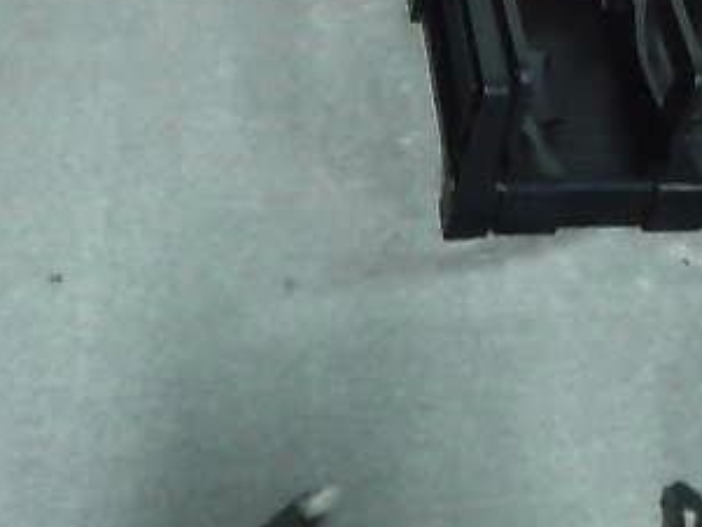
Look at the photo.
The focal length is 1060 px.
Find the distance between the surface at (378, 61) and the grey table at (40, 173). Approximately 5.1 inches
Determine whether the grey table at (40, 173) is located at a distance greater than 7.8 inches from the camera. Write 1 for yes and 0 for no. 1
What's the distance between the surface at (229, 192) and the surface at (213, 134)? Approximately 1.0 inches
I'm trying to figure out if the surface at (661, 437) or the surface at (378, 61) is closer to the camera. Which? The surface at (661, 437)
How far does the surface at (693, 257) lie from the point of view of this shot? Approximately 14.9 inches
What's the camera depth reading for the surface at (444, 376)? Approximately 13.5 inches
